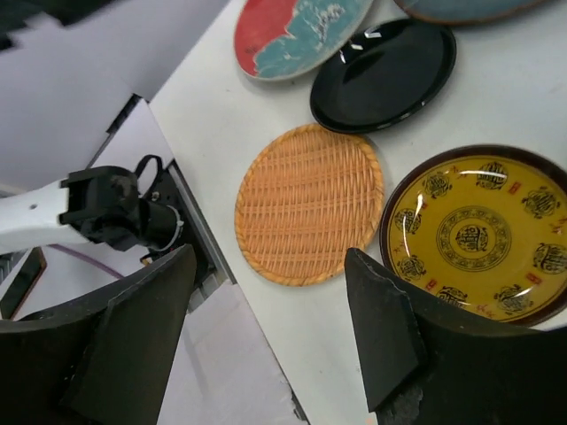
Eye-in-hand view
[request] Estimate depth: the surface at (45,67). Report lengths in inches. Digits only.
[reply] 22.0
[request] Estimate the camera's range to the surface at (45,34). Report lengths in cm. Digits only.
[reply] 52.9
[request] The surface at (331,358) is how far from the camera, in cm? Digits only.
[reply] 32.5
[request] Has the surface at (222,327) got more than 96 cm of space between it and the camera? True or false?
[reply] false
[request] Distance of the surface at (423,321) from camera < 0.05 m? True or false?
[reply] false
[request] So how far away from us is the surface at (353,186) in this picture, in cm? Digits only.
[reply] 34.3
